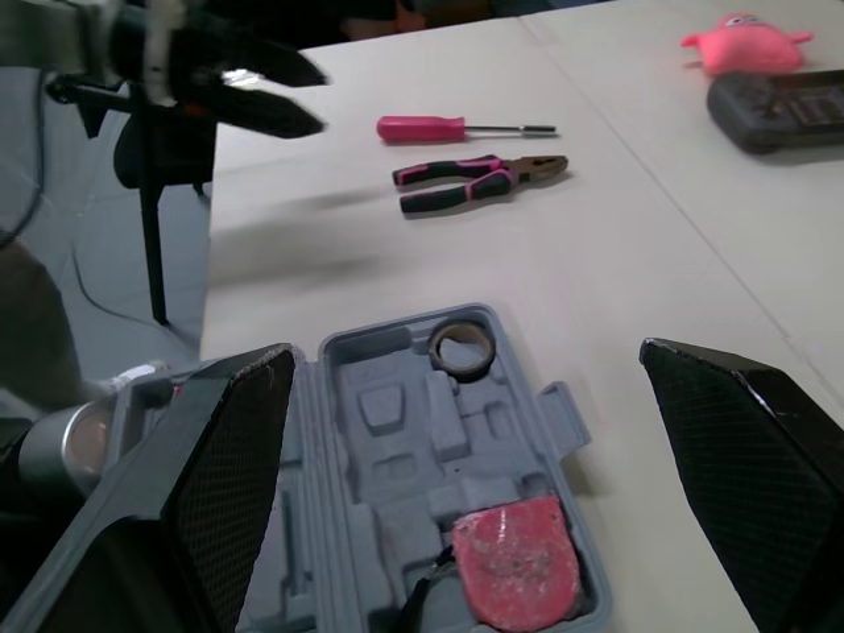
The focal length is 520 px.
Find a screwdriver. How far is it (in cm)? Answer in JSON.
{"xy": [393, 128], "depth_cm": 50.2}
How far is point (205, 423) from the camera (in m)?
0.07
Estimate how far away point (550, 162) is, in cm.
46.1
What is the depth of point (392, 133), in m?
0.50
